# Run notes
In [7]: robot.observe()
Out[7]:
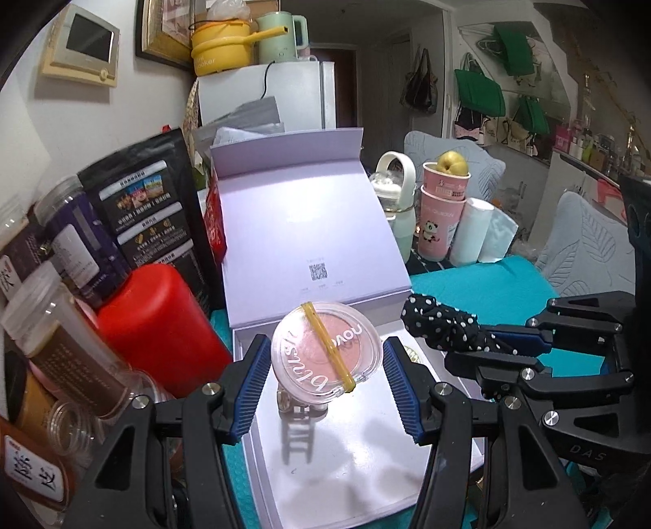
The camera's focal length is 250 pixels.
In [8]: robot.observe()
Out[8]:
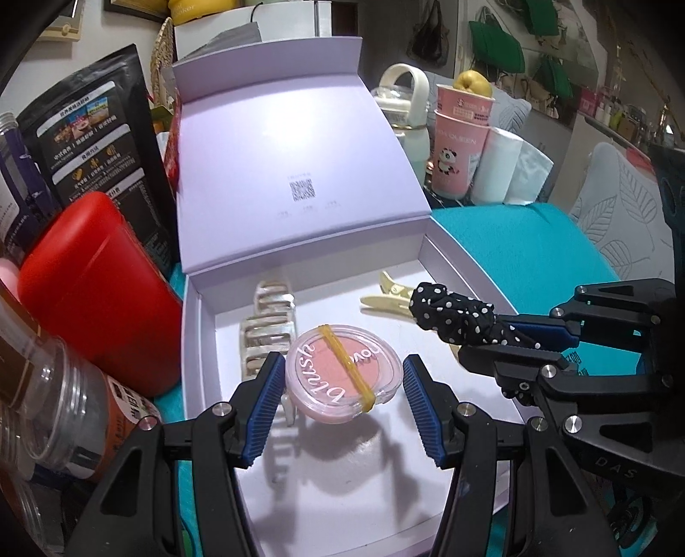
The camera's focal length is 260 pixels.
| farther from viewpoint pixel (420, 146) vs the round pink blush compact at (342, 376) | Pixel (420, 146). |
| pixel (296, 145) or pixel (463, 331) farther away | Pixel (296, 145). |
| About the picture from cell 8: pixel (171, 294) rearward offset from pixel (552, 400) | 4.3 in. |
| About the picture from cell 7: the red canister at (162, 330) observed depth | 6.5 in. |
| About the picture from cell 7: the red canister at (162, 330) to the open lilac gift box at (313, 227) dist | 8.4 in. |
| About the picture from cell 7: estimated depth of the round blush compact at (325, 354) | 4.5 in. |
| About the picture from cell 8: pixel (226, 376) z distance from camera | 7.3 in. |
